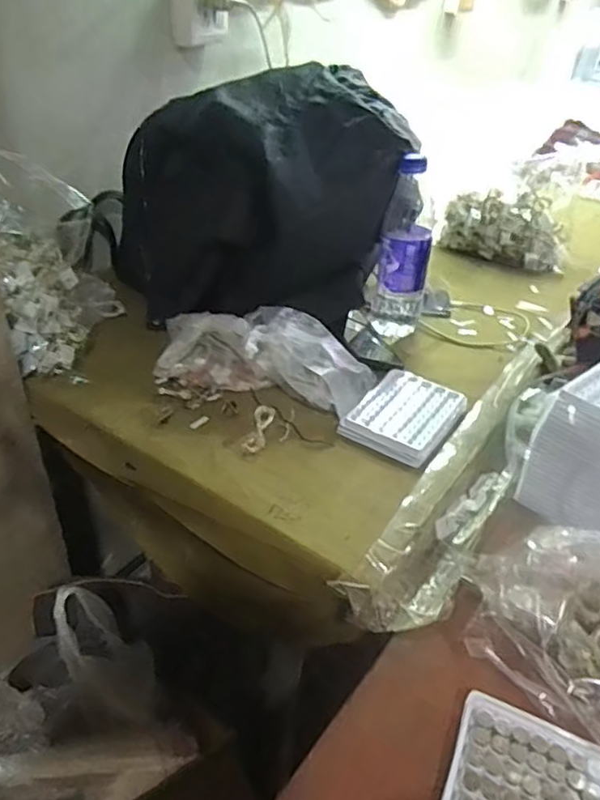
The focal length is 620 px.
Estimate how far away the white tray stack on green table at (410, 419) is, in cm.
67.4
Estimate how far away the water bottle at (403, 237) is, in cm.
80.2
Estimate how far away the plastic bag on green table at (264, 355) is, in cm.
71.2
